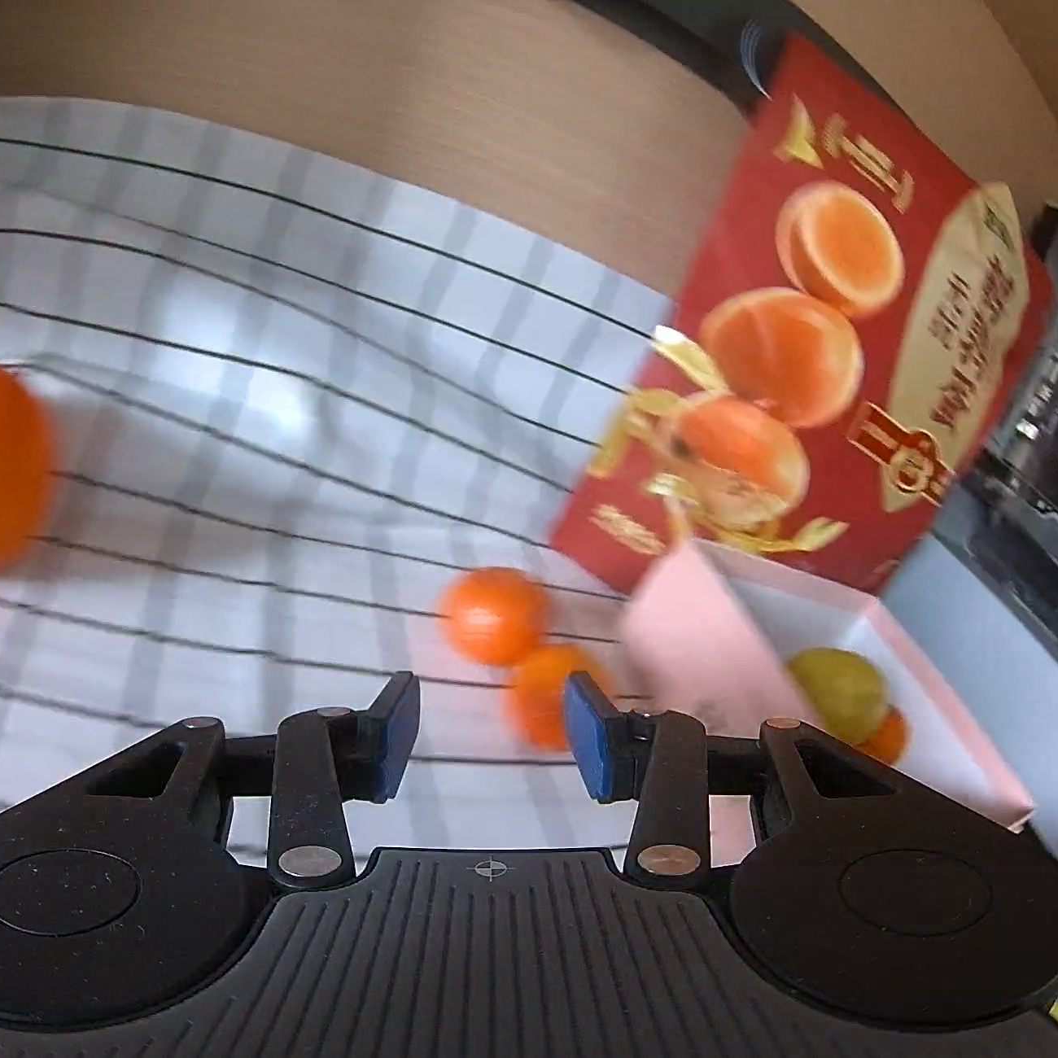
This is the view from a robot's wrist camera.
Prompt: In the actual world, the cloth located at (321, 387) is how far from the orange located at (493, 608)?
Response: 5.0 in.

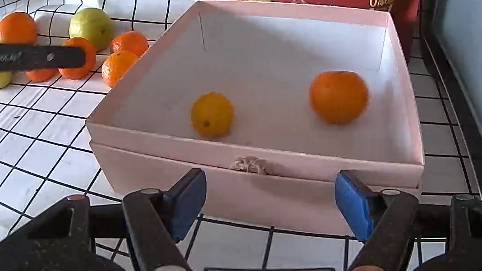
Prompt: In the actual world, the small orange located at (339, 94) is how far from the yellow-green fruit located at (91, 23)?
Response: 12.2 in.

